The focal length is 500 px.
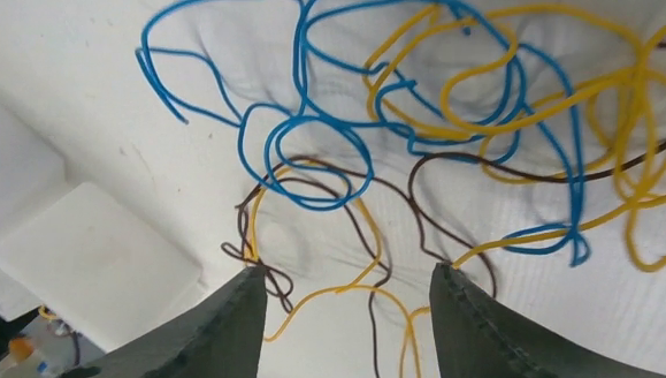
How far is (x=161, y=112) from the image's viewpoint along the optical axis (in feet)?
0.841

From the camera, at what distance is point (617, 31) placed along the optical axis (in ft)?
0.421

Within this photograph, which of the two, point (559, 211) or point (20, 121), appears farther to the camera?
point (20, 121)

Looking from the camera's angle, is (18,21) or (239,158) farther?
(18,21)

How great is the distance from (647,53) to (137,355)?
0.454ft

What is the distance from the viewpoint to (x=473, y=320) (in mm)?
96

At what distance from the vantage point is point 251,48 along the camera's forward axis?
19.8 centimetres

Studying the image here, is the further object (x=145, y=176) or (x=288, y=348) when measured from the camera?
(x=288, y=348)

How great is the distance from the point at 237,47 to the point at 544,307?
16.4 cm

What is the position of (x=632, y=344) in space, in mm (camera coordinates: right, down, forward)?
(119, 61, 189)

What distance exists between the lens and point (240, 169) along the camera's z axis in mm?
251

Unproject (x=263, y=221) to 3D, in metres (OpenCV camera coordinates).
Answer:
(-0.037, 0.017, 0.269)

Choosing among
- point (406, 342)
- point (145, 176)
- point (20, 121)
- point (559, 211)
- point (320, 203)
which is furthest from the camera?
point (20, 121)

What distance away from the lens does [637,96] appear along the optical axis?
0.135 m

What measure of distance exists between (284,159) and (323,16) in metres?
0.075

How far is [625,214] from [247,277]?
12.2cm

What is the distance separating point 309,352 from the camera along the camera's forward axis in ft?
1.117

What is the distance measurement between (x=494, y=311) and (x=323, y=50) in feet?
0.381

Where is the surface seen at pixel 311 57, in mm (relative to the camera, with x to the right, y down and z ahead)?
(-8, -49, 185)

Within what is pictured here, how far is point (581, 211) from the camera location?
0.165 m

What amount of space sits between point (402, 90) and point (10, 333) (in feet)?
2.148

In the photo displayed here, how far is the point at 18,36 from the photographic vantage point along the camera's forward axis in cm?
28.1

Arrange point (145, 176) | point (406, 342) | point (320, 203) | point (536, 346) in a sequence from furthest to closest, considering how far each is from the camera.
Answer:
point (145, 176) → point (406, 342) → point (320, 203) → point (536, 346)
